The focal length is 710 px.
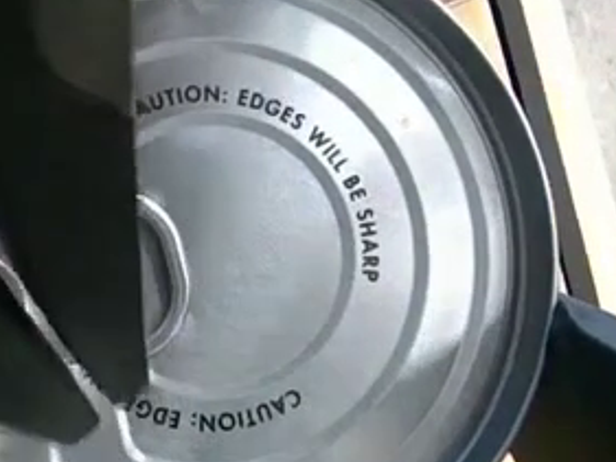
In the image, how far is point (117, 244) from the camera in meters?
0.065

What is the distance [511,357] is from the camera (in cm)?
9.2

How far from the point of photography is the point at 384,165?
3.61 inches

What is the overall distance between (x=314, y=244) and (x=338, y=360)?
14 millimetres

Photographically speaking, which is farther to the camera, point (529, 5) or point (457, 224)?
point (529, 5)

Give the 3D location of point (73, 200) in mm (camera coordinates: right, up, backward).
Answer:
(-20, 3, -58)

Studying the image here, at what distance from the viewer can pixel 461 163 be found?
0.093 meters

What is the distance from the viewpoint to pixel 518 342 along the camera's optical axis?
3.65 inches

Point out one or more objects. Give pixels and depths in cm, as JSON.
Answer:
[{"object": "silver-lidded tin", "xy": [329, 193], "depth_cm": 9.2}]

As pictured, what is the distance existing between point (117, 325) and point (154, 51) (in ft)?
0.113

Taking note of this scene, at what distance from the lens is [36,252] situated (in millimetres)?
60

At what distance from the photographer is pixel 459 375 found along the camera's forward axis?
92 mm

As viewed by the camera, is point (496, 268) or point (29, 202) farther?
point (496, 268)

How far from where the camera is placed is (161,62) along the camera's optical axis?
0.087m

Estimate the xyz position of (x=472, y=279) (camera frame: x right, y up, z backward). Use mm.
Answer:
(19, -6, -93)

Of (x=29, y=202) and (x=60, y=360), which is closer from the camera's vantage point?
(x=29, y=202)

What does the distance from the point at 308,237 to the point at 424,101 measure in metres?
0.022
